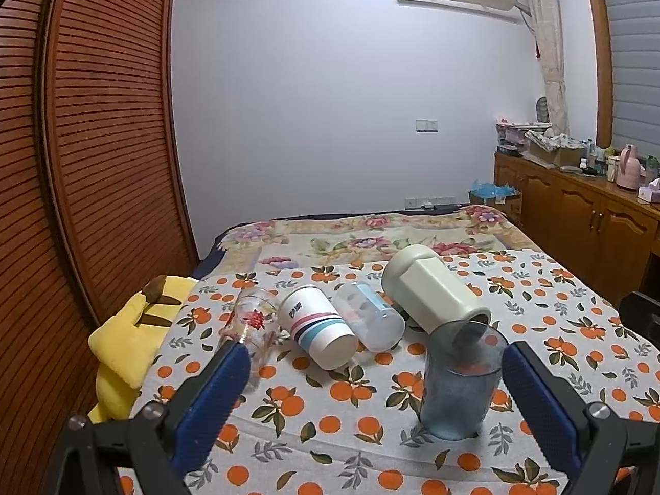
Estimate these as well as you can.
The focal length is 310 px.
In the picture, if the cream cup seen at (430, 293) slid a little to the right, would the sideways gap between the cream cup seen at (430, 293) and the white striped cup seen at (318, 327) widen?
yes
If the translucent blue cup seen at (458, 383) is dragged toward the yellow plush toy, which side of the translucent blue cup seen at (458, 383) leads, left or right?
left
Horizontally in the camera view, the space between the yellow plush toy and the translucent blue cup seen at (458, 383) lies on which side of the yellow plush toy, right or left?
right
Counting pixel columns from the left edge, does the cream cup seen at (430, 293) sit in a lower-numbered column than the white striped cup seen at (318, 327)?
no
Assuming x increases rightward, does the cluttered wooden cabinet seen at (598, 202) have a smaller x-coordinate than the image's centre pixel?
no
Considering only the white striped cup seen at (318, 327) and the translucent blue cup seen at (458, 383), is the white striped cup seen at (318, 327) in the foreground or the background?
the background
